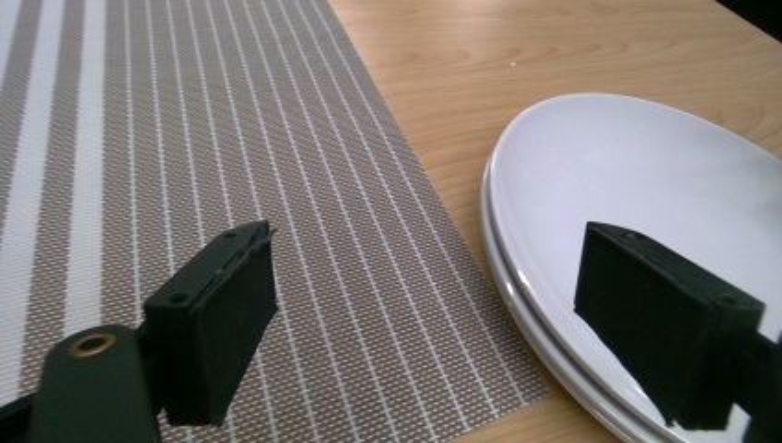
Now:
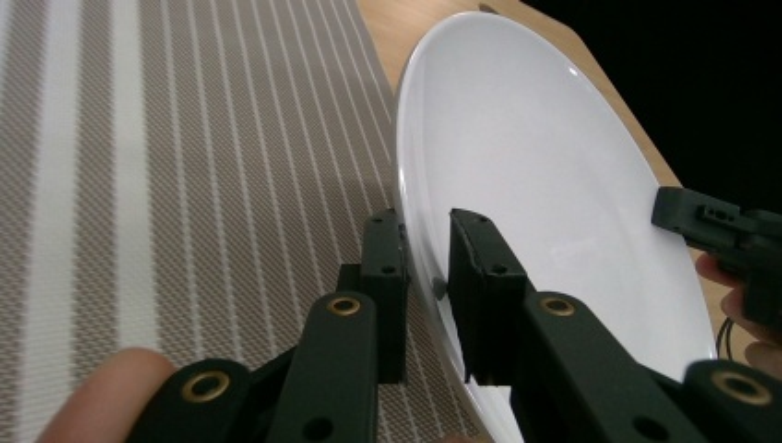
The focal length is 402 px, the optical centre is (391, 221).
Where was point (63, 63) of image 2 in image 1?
[36, 134]
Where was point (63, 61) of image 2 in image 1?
[36, 132]
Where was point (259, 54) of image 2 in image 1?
[218, 76]
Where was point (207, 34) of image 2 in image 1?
[168, 73]
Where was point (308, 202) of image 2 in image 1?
[266, 199]
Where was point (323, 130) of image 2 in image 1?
[285, 127]
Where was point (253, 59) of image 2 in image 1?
[212, 83]
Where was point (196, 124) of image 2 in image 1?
[151, 154]
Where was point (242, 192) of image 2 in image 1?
[194, 205]
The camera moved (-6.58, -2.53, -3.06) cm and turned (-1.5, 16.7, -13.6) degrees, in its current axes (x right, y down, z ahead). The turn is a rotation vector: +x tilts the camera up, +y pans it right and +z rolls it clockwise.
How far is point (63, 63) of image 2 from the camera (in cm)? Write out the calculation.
In image 1: (36, 134)
Lens distortion: small
Without the rotation = (36, 134) rotated by (1.5, -16.7, 13.6) degrees = (-208, -48)
Shift in x = -208 − 63 = -271 px
Pixels from centre = -208 − 391 = -599 px
Depth = (focal length × move right − pixels from centre × move ahead) / shift = (402 × (-6.58) − (-599) × (-3.06)) / (-271) = (-2645.16 − 1832.94) / (-271) = -4478.1 / (-271) = 16.5 cm
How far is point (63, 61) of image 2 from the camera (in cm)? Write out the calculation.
In image 1: (36, 132)
Lens distortion: small
Without the rotation = (36, 132) rotated by (1.5, -16.7, 13.6) degrees = (-208, -50)
Shift in x = -208 − 63 = -271 px
Pixels from centre = -208 − 391 = -599 px
Depth = (focal length × move right − pixels from centre × move ahead) / shift = (402 × (-6.58) − (-599) × (-3.06)) / (-271) = (-2645.16 − 1832.94) / (-271) = -4478.1 / (-271) = 16.5 cm
